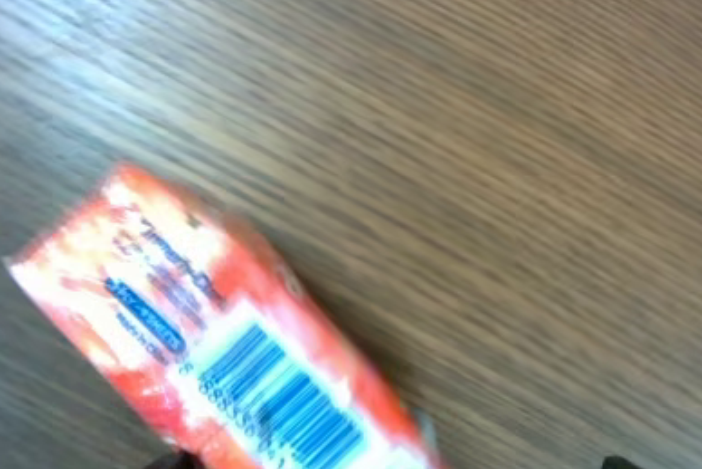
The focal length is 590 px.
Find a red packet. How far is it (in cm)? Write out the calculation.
Location: (165, 287)
Opposite edges: (181, 447), (323, 315)
Apparent size = sqrt((323 - 181)**2 + (447 - 315)**2) = 194 px
Actual size ~ 2.9 cm
Distance from the camera = focal length * actual size / apparent size = 590 * 2.9 / 194 = 8.8 cm
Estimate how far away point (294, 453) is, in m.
0.088
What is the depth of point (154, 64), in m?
0.138
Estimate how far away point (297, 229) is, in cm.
13.9
